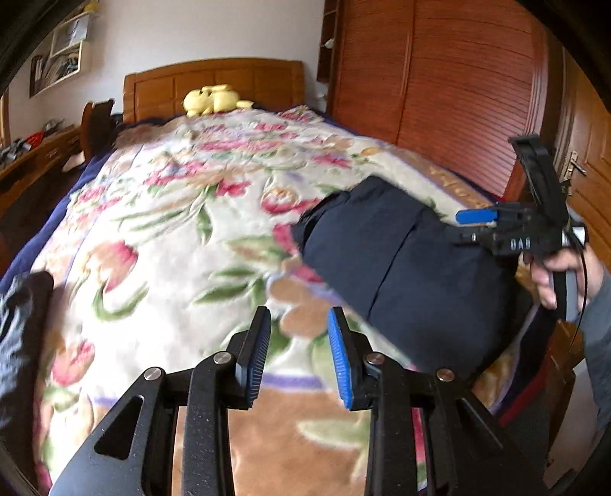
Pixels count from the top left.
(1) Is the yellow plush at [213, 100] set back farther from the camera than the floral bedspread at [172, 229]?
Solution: yes
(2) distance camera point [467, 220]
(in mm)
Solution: 233
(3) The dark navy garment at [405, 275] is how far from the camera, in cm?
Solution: 21
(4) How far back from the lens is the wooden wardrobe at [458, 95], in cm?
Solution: 62
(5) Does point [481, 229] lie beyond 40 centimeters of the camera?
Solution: no
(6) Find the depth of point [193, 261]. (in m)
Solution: 0.32
